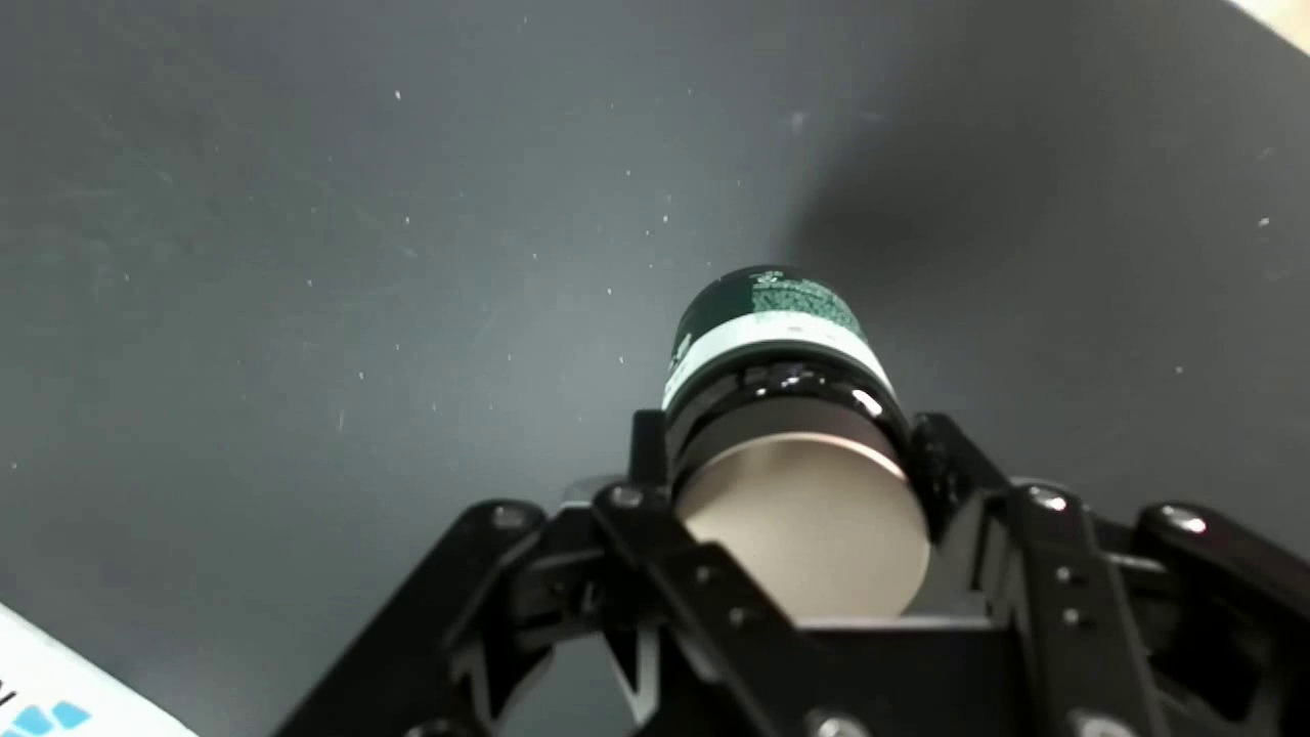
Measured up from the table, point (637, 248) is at zero millimetres.
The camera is three hundred fifty-six millimetres above the table.
